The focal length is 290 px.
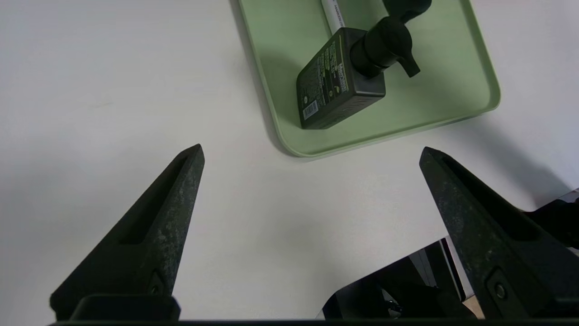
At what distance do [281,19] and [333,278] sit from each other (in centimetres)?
29.4

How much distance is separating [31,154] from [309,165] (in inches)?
9.66

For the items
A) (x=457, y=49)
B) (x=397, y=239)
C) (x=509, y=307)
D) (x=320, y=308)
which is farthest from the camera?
(x=457, y=49)

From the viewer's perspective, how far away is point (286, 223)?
29.9cm

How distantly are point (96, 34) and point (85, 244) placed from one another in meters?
0.187

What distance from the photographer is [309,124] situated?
12.07 inches

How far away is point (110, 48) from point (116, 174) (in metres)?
0.118

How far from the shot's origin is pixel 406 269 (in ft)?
1.449

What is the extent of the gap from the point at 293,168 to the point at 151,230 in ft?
0.780

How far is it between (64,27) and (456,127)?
1.552 feet

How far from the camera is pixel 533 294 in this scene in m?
0.068

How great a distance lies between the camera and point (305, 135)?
321 mm

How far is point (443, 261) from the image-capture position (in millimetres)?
499

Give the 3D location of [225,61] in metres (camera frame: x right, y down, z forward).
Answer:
(-0.066, -0.108, 0.306)

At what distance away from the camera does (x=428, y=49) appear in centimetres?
42.0

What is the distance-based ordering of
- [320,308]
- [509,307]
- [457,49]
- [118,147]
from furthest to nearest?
[457,49] > [320,308] > [118,147] > [509,307]

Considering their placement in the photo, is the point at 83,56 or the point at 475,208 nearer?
the point at 475,208

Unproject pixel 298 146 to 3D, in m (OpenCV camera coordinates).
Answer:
(0.010, -0.020, 0.316)

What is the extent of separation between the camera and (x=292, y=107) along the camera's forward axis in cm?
32.1

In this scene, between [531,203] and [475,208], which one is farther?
[531,203]

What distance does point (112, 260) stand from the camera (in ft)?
0.229

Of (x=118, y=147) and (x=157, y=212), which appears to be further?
(x=118, y=147)

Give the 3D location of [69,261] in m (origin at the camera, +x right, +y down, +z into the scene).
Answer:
(-0.174, 0.076, 0.228)
